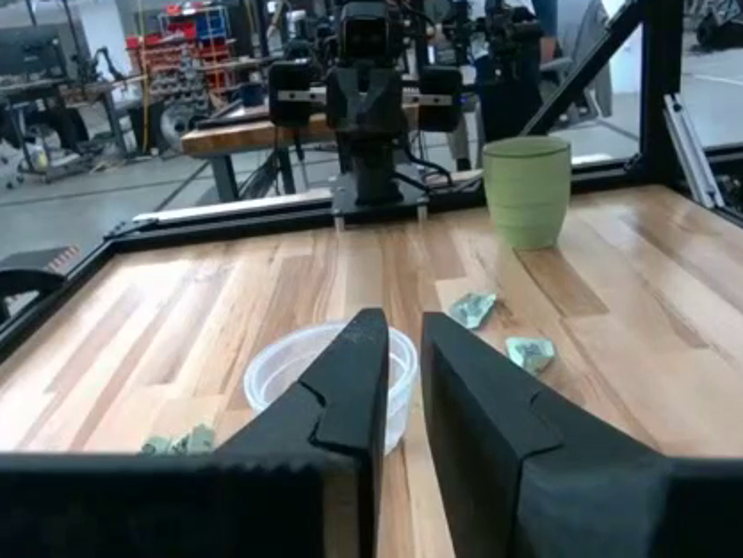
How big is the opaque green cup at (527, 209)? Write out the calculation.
Actual span ≈ 11.5 cm
Endpoints: (527, 138), (527, 248)
Span in pixels = 248 − 138 = 110 px
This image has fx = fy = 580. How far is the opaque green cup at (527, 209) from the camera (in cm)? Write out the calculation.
Depth = focal length × actual span ÷ span in pixels = 580 × 11.5 ÷ 110 = 60.6 cm
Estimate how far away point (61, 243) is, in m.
3.186
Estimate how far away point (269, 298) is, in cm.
58.7
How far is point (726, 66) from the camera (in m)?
4.332
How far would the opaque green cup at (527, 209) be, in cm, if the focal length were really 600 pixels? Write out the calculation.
Depth = focal length × actual span ÷ span in pixels = 600 × 11.5 ÷ 110 = 62.7 cm
